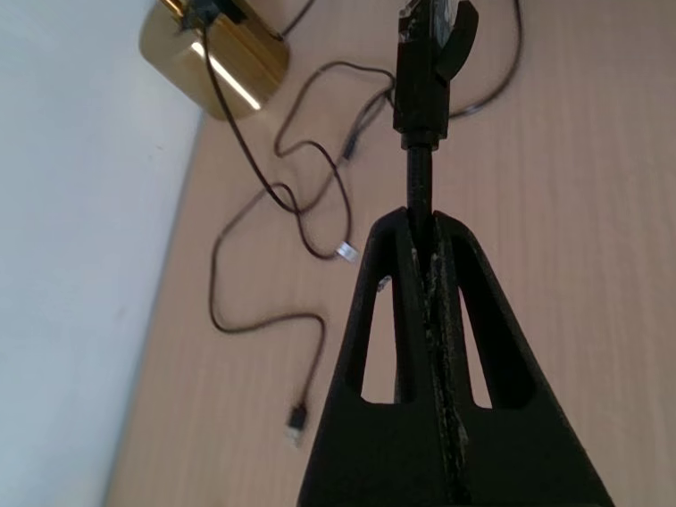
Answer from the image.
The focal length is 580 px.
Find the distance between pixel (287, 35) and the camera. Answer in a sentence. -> Pixel (287, 35) has a depth from the camera of 0.652 m.
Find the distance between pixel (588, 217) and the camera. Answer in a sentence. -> Pixel (588, 217) has a depth from the camera of 0.393 m.
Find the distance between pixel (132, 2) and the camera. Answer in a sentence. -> Pixel (132, 2) has a depth from the camera of 0.618 m.
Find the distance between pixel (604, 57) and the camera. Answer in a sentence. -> Pixel (604, 57) has a depth from the camera of 0.439 m.
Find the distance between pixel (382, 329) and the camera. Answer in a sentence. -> Pixel (382, 329) has a depth from the camera of 0.439 m.
